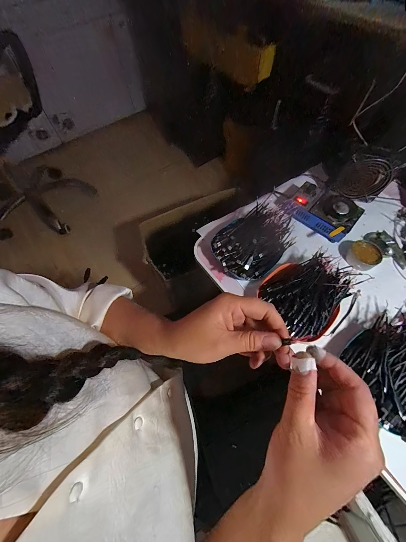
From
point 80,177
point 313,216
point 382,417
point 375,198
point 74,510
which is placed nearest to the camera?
point 74,510

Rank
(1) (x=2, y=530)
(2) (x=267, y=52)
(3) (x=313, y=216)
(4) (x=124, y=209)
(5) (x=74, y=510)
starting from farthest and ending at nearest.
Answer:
(4) (x=124, y=209) → (2) (x=267, y=52) → (3) (x=313, y=216) → (5) (x=74, y=510) → (1) (x=2, y=530)

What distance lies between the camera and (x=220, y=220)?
528 mm

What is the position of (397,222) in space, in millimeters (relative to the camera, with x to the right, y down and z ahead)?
(477, -118, 530)

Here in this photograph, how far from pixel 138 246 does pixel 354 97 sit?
112.0cm

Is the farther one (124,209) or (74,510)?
(124,209)

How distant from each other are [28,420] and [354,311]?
1.666 ft

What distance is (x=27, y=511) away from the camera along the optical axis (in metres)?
0.14

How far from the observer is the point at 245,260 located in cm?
42.2

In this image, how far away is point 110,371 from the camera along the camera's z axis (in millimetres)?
240

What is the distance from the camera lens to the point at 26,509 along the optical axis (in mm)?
142

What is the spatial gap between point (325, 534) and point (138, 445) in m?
0.65

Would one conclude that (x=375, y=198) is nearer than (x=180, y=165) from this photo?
Yes

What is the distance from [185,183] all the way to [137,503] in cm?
126.5

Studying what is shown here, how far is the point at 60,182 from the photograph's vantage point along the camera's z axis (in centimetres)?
112.3

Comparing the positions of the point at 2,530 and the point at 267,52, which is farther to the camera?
the point at 267,52

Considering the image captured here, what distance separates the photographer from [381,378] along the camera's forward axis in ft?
1.08

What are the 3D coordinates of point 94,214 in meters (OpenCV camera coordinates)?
(-0.622, -0.327, 1.244)

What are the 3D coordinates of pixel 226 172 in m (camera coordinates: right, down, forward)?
(0.132, -0.553, 1.214)

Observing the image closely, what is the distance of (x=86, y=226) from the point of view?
1276 millimetres

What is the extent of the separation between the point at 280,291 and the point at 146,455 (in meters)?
0.30

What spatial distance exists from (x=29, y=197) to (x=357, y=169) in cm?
134.8

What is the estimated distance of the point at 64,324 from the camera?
23.5 centimetres
